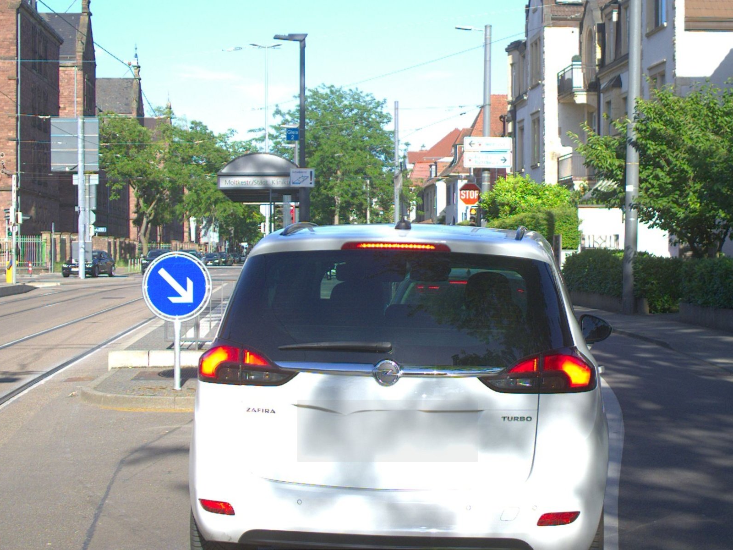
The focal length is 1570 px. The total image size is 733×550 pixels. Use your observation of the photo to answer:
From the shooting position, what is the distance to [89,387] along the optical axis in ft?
55.2

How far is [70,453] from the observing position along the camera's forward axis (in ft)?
38.1

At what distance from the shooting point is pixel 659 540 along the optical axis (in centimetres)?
863

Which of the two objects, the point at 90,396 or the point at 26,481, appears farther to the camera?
the point at 90,396

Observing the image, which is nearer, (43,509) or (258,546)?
(258,546)

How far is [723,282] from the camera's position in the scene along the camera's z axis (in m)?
28.8

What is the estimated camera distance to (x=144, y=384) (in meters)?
15.6

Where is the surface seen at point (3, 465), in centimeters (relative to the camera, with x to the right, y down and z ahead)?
(-253, 132, 1097)

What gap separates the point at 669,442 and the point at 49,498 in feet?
18.0

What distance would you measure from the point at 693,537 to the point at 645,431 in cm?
505

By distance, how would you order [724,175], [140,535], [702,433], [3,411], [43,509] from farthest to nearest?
[724,175], [3,411], [702,433], [43,509], [140,535]

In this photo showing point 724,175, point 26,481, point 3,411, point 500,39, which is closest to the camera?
point 26,481

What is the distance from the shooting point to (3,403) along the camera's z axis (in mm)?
15381

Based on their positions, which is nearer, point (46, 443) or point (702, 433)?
point (46, 443)

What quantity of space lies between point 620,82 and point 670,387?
45745mm

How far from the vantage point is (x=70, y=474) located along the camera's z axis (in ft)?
34.8

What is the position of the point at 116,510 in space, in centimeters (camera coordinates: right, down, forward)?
(-144, 135, 904)

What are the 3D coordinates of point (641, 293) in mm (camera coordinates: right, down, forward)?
(6053, 410, 34551)

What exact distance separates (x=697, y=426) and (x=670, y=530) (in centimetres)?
537

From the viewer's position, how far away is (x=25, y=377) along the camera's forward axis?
1822 centimetres

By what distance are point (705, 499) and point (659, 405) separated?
5.75m

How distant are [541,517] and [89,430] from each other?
24.6 ft

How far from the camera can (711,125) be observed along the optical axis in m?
31.1
